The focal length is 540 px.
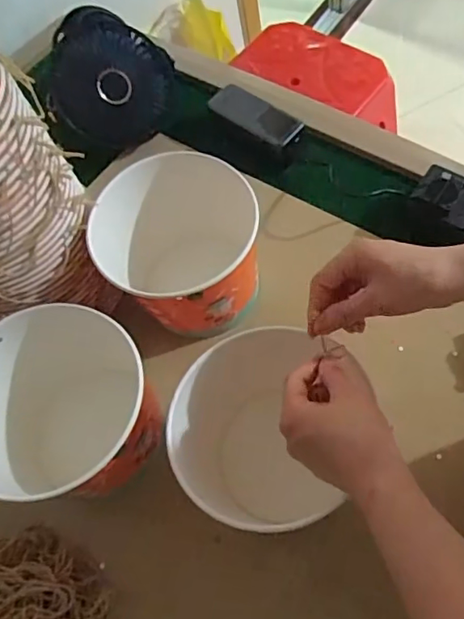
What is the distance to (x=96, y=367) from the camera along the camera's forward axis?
23.69 inches

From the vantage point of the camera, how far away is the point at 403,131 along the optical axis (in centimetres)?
172.4

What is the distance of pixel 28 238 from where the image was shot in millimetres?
498

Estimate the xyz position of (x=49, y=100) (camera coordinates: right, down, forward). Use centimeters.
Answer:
(-22.3, -26.2, 71.6)

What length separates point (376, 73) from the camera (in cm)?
98.6

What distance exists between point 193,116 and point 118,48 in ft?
0.393

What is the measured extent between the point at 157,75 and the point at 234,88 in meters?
0.103

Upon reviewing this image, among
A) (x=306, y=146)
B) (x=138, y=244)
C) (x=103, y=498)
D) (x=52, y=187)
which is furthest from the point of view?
(x=306, y=146)

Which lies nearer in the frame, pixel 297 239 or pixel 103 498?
pixel 103 498

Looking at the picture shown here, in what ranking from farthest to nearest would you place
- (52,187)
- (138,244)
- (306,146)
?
(306,146) > (138,244) > (52,187)

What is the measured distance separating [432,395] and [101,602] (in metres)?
0.528

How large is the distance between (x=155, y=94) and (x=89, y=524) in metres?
0.529

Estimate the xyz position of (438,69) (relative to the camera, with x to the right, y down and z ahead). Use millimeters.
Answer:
(779, -907, 1924)

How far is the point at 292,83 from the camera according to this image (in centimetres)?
102.9

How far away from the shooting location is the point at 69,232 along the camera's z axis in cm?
53.3

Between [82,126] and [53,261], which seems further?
[82,126]

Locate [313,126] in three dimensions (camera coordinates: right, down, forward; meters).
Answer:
(0.112, -0.247, 0.714)

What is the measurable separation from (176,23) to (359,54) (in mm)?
444

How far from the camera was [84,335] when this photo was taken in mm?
604

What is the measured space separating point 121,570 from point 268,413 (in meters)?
0.198

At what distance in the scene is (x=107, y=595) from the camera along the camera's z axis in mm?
504

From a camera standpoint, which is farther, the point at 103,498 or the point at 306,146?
the point at 306,146

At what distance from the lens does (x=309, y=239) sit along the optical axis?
65.0cm
